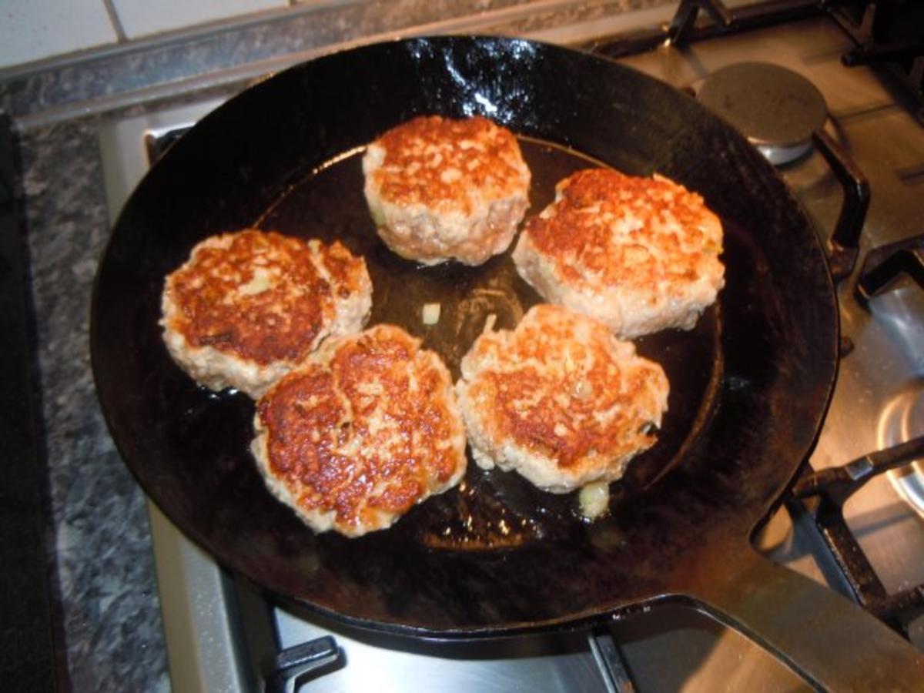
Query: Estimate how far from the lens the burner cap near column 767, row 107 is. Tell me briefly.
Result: Roughly 52.5 cm.
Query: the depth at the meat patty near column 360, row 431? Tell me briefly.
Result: Around 43.0 cm.
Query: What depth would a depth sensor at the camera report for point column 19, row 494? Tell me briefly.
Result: I'd estimate 43.5 cm.
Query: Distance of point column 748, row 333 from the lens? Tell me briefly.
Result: I'd say 47.2 cm.
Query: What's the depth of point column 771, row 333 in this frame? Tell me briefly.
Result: 46.6 cm, roughly.
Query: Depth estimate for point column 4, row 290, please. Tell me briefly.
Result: About 47.8 cm.
